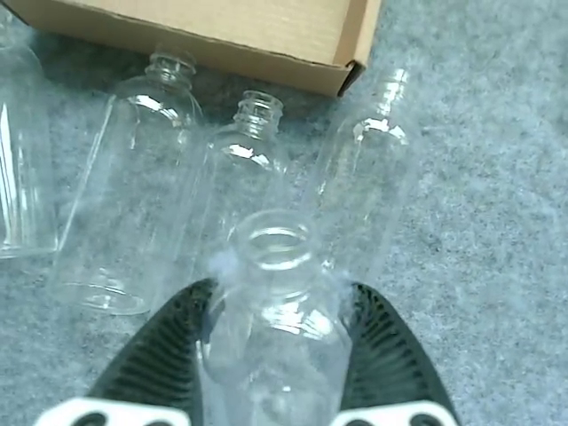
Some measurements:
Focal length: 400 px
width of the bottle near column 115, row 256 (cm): 4.5
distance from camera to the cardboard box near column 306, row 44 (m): 0.193
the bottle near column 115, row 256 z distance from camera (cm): 18.7
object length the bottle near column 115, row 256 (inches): 4.7
